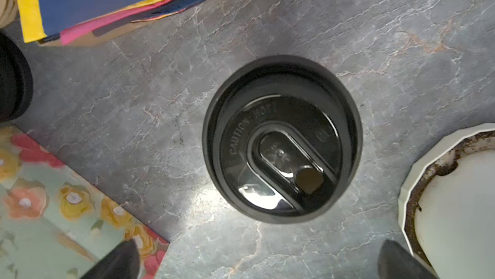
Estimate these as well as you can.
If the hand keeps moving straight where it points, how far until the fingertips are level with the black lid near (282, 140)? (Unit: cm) 4.8
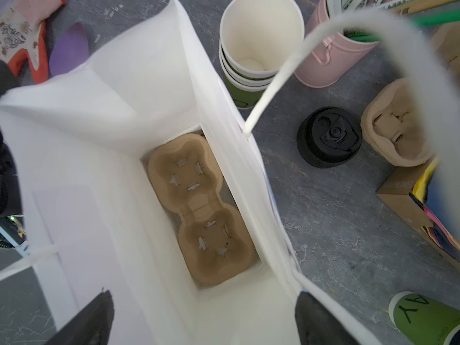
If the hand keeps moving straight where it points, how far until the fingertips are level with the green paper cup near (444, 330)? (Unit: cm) 9.4
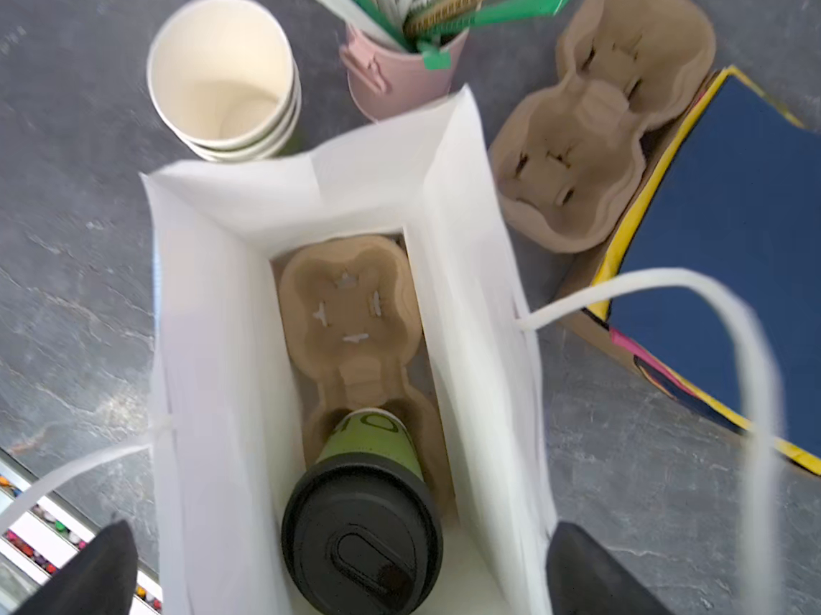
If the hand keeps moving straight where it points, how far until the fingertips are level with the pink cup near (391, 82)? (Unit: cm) 31.2
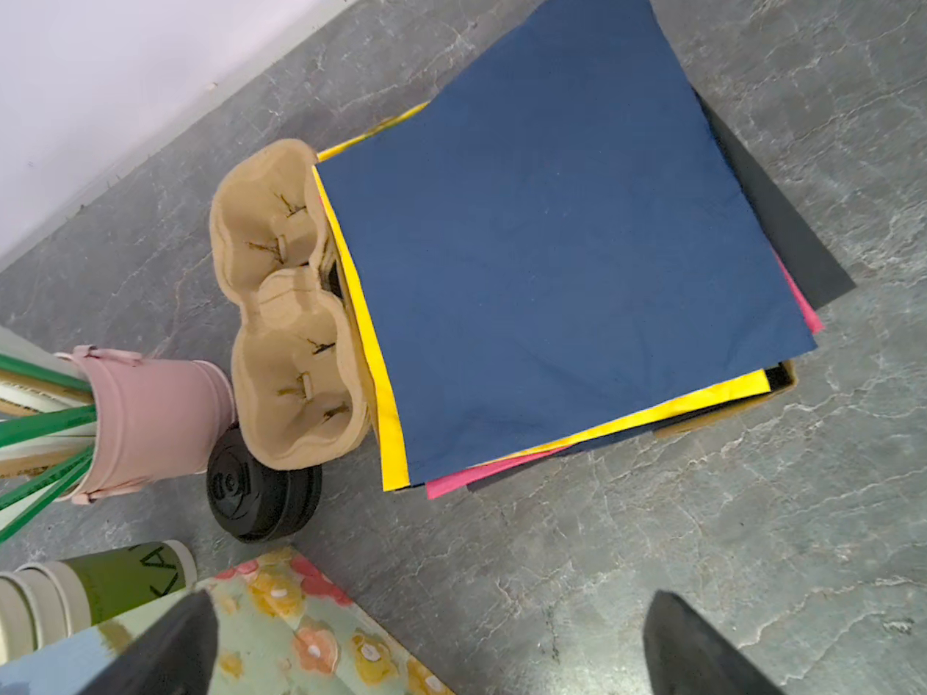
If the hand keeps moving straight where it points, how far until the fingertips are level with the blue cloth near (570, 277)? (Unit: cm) 18.2
